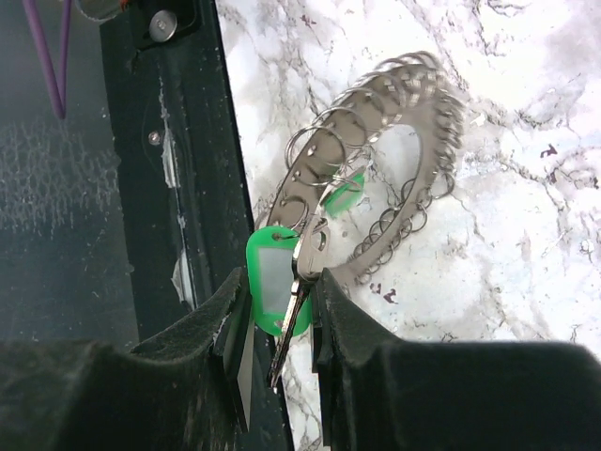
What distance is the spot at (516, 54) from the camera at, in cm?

23.7 centimetres.

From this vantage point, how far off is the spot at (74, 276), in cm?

35.4 centimetres.

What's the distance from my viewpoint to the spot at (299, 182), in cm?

14.6 centimetres.

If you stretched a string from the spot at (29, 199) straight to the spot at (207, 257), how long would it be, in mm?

227 millimetres.

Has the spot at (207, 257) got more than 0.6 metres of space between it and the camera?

No.

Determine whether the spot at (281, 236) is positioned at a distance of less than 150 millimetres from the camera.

Yes.

